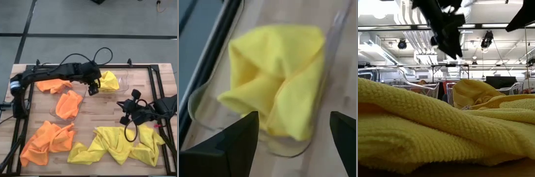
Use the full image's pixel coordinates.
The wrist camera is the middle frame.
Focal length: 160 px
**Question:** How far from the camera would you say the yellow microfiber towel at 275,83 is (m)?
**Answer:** It's about 0.233 meters away.

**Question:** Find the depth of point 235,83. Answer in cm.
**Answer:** Close to 26.3 centimeters.

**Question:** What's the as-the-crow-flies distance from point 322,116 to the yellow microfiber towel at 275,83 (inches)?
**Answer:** Just about 4.6 inches.

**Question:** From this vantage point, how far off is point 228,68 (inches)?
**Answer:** I'd say 13.7 inches.

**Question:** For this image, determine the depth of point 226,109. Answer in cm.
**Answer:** The camera is 32.6 centimeters from point 226,109.

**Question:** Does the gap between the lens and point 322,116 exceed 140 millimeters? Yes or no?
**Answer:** Yes

